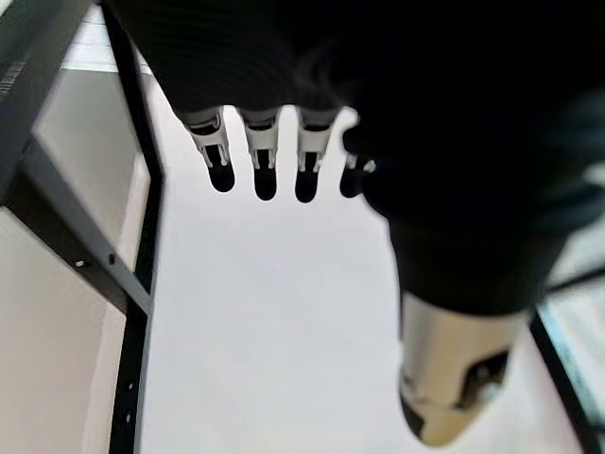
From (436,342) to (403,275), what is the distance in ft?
0.08

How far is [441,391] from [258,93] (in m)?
0.11

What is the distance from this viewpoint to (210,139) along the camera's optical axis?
0.478ft

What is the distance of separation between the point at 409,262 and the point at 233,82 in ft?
0.20

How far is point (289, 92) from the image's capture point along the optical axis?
0.07 m

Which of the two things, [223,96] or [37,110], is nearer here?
[223,96]

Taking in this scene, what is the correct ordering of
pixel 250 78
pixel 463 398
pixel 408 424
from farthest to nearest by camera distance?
pixel 408 424 → pixel 463 398 → pixel 250 78

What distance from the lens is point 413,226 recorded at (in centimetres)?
6.7

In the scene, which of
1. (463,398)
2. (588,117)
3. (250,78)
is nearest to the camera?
(588,117)

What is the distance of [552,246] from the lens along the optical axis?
6.0cm

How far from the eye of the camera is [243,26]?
54 mm

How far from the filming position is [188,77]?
0.07 meters

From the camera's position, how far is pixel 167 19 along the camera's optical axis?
0.06 metres

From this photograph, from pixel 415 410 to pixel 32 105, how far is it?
178mm

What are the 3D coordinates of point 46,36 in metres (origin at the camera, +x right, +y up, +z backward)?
(-0.099, 0.080, -0.109)

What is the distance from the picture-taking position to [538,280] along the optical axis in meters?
0.07

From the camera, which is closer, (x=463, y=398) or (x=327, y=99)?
(x=327, y=99)

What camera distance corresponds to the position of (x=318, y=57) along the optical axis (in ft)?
0.18

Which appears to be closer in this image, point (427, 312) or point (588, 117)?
point (588, 117)

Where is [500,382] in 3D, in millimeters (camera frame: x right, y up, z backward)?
(64, -45, -97)

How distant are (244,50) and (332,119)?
0.107ft

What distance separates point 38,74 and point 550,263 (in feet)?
0.56

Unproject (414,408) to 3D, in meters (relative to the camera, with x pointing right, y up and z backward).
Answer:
(0.040, -0.060, -0.110)
